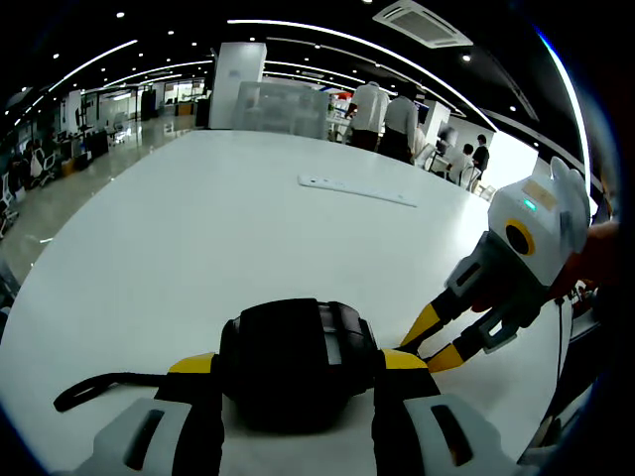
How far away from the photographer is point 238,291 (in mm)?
181

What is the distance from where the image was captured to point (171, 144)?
490 mm

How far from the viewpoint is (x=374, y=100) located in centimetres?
194.4

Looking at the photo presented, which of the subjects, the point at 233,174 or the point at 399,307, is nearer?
the point at 399,307

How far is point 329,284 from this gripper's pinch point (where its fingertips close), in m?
0.099

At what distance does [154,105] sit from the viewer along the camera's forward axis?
3.498 m

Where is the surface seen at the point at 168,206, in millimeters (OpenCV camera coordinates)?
(-198, -63, 253)

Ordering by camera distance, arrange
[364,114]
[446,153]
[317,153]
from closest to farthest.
1. [317,153]
2. [364,114]
3. [446,153]

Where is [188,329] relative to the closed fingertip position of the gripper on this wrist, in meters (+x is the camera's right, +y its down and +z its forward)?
(-0.097, 0.005, 0.025)

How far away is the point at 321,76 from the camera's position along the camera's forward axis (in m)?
4.568

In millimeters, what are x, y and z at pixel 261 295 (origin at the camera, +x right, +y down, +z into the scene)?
(-40, 40, 183)

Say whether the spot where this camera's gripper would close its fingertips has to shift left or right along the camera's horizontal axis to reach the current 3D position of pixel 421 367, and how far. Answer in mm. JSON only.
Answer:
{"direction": "right", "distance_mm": 50}

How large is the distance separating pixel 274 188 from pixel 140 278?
255 mm

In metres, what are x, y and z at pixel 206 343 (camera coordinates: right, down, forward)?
(-0.075, 0.071, 0.137)

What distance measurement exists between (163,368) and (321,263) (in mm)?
186

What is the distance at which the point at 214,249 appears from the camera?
0.700 ft

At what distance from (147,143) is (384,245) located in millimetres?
4103

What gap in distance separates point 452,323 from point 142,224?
40.8cm

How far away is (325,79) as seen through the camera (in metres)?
4.626

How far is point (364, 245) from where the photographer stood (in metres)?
0.274

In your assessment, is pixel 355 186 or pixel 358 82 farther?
pixel 358 82

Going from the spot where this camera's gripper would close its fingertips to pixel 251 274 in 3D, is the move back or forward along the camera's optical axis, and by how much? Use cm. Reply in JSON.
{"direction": "forward", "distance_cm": 8.3}

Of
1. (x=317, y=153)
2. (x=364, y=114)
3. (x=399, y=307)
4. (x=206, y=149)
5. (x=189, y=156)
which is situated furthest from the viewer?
(x=364, y=114)

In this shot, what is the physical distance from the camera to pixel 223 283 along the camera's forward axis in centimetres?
18.4

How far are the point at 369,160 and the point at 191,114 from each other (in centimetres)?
558.6

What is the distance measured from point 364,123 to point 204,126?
3902 millimetres

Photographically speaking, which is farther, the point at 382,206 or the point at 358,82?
the point at 358,82
